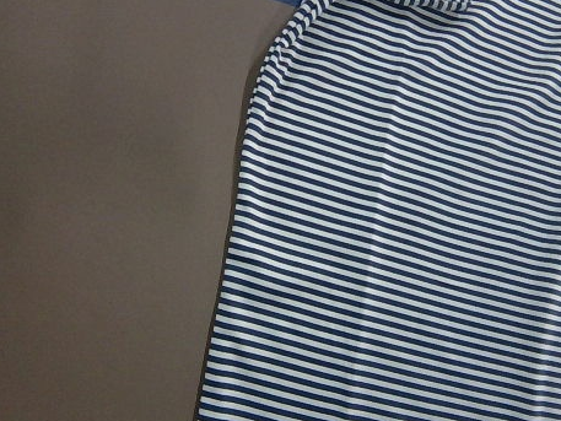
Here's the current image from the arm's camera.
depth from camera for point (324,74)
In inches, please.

13.4 in

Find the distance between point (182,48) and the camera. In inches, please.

12.9 in

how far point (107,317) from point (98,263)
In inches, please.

1.1 in

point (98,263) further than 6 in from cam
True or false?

true

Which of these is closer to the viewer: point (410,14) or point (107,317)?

point (107,317)

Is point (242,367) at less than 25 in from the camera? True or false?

true

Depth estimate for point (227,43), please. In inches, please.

13.1 in

